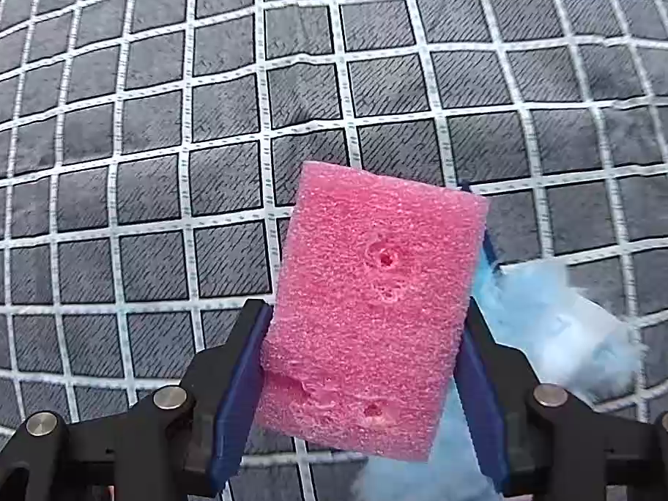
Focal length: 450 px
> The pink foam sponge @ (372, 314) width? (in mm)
roughly 45 mm
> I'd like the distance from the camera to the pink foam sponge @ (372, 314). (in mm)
Close to 103 mm.
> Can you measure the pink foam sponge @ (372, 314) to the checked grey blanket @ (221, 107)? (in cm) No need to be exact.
I get 20 cm.
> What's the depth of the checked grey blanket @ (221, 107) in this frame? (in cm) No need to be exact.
Looks like 26 cm.
